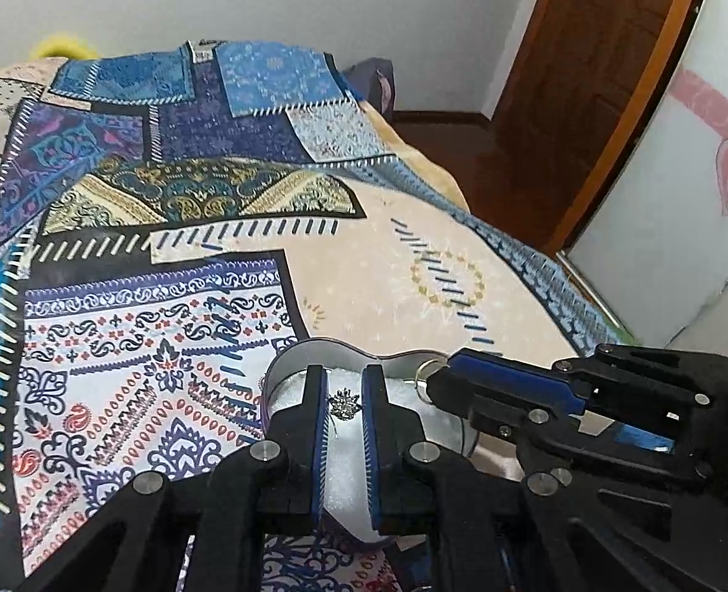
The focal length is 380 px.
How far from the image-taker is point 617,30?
108.2 centimetres

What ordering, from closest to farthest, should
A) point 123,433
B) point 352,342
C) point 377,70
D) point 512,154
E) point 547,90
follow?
point 123,433 → point 352,342 → point 377,70 → point 547,90 → point 512,154

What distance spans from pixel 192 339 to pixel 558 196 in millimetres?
1867

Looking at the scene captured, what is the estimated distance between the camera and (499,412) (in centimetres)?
12.1

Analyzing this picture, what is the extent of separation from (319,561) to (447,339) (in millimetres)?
145

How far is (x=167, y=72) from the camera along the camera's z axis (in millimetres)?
515

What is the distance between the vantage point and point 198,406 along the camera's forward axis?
17.3cm

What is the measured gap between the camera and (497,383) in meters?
0.129

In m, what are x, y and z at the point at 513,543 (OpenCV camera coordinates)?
(0.032, 0.053, 0.064)

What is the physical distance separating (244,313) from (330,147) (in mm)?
371

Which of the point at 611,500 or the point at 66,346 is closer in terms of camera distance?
the point at 611,500

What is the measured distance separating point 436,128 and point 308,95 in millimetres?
1483

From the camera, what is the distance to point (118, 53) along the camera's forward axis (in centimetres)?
85.7

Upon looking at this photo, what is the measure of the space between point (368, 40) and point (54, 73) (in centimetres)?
126.8

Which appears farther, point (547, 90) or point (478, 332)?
point (547, 90)

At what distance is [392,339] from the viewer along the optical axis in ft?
0.734

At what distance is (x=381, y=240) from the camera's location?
279 mm

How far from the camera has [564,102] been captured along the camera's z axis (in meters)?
1.482

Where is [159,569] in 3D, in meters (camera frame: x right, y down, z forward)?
(-0.037, 0.052, 0.050)

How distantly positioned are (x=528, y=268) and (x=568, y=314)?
5.1 cm

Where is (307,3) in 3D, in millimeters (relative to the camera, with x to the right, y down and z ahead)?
(-190, -1045, 1064)

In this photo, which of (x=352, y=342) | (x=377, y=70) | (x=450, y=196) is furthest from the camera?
(x=377, y=70)

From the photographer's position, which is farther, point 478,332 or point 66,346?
point 478,332
